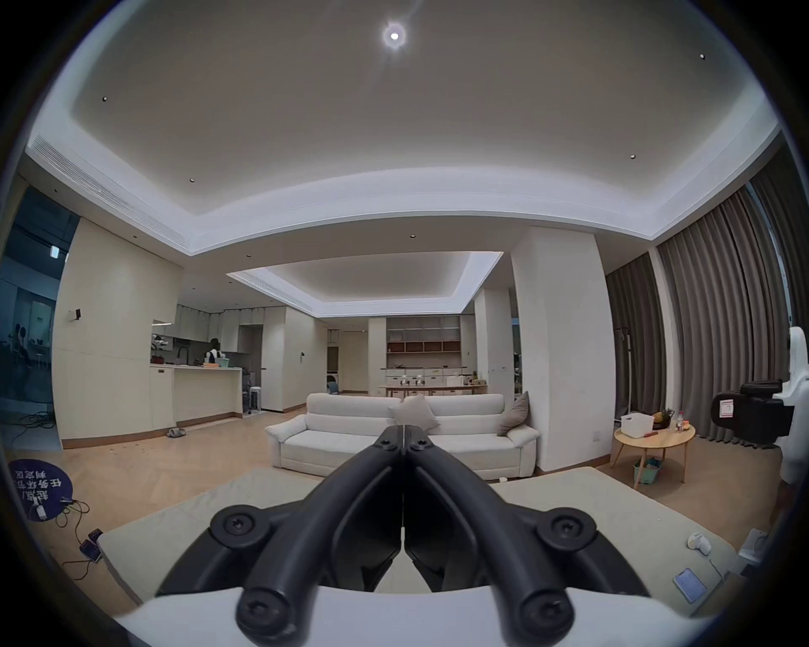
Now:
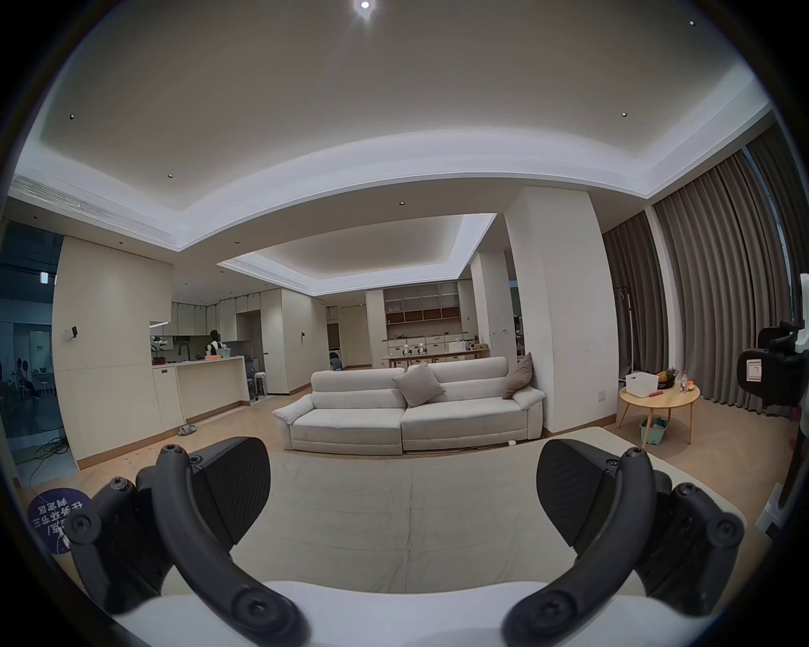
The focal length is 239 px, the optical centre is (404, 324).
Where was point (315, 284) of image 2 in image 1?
[319, 306]
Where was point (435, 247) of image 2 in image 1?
[441, 281]
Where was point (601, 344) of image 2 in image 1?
[598, 385]
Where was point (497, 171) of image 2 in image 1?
[506, 211]
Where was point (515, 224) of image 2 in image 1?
[521, 263]
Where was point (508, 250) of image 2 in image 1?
[512, 288]
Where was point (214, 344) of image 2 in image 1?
[213, 352]
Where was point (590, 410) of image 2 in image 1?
[584, 449]
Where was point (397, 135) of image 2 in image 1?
[413, 168]
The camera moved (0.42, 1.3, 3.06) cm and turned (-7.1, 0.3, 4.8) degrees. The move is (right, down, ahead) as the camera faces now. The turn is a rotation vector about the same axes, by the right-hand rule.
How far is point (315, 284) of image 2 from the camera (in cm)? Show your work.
Same point in image 1: (319, 306)
Lens distortion: small
With the camera's turn undone = (319, 306) rotated by (7.1, -0.3, -4.8) degrees = (314, 283)
Parallax in x = 314 - 315 = -1 px, too small to triangulate
Depth by eye ~ 586.2 cm
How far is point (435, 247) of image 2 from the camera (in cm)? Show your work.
Same point in image 1: (441, 281)
Lens distortion: small
With the camera's turn undone = (441, 281) rotated by (7.1, -0.3, -4.8) degrees = (436, 247)
Parallax in x = 436 - 435 = 1 px, too small to triangulate
Depth by eye ~ 434.3 cm
